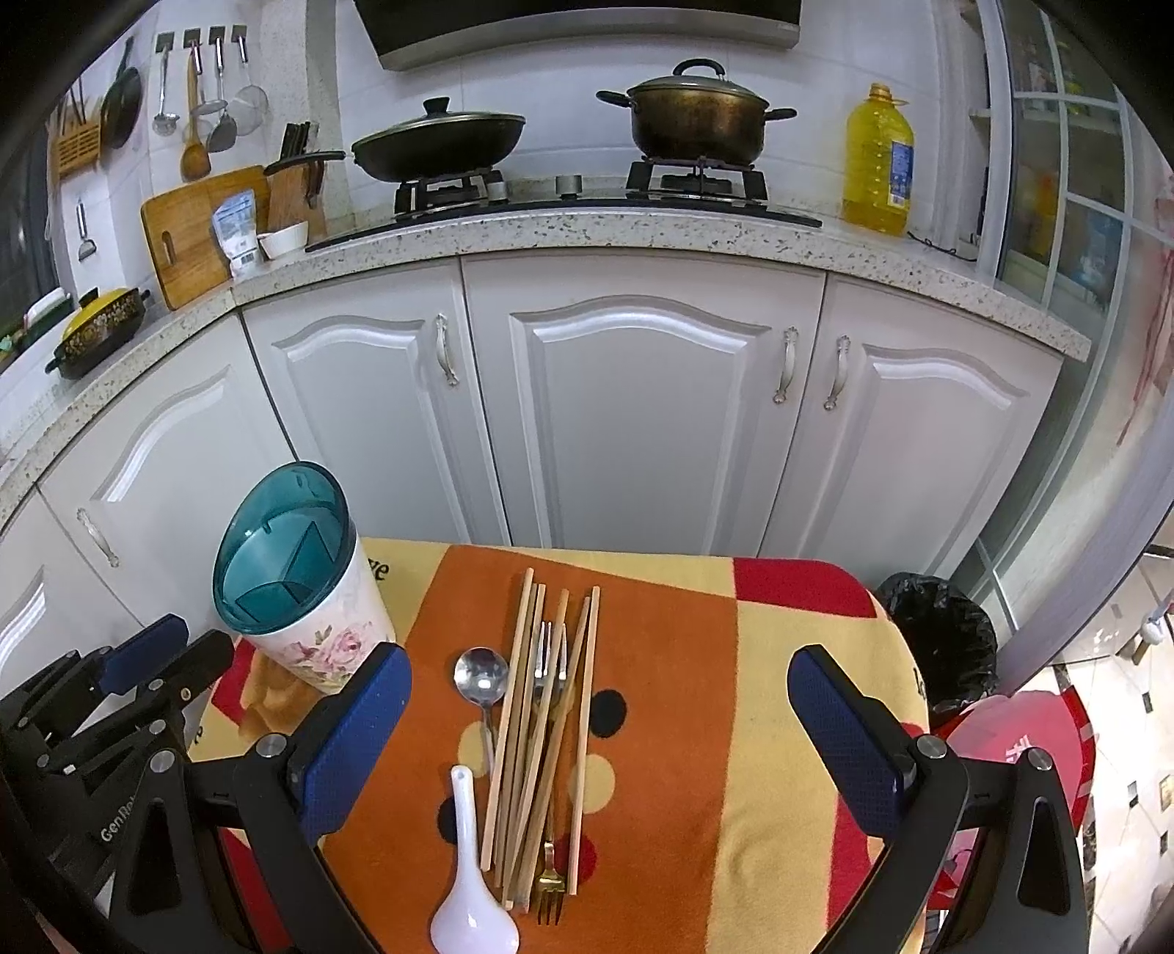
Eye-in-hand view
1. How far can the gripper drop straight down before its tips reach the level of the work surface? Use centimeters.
18.4
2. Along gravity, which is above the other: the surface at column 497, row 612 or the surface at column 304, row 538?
surface at column 304, row 538
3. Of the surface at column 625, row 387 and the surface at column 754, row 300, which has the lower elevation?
surface at column 625, row 387
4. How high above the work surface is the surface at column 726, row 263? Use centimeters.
20.0
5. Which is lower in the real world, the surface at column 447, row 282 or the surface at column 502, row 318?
surface at column 502, row 318
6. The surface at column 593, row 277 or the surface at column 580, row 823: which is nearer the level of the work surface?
surface at column 580, row 823
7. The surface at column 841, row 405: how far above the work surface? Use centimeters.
3.0
